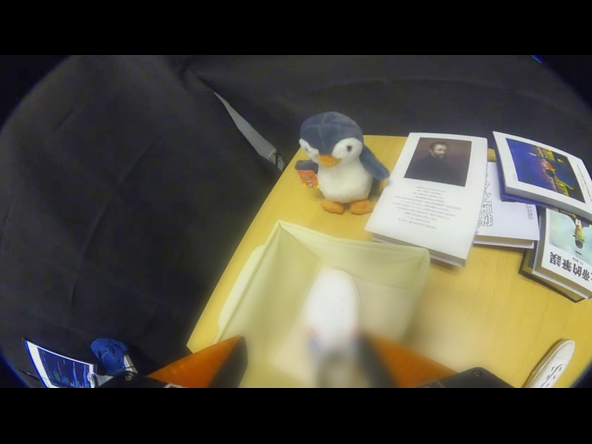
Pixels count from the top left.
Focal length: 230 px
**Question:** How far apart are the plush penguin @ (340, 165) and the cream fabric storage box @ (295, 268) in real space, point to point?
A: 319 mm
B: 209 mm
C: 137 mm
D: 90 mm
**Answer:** B

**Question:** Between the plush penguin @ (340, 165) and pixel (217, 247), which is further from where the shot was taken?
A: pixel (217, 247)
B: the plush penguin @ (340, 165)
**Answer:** A

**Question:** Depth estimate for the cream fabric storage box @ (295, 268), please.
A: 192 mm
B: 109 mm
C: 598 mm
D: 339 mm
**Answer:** D

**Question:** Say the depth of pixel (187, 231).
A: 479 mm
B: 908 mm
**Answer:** B

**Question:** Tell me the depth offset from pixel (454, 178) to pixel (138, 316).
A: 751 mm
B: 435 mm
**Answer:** B

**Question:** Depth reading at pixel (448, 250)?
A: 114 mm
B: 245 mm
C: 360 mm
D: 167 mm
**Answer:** B

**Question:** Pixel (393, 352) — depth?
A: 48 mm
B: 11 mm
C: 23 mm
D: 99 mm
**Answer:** D

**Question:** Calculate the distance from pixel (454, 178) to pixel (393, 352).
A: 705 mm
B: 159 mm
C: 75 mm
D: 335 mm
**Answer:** D

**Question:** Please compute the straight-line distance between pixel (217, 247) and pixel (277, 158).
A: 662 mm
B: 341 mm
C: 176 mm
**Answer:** A

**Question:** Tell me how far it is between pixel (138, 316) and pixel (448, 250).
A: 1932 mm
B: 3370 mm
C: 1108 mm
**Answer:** C

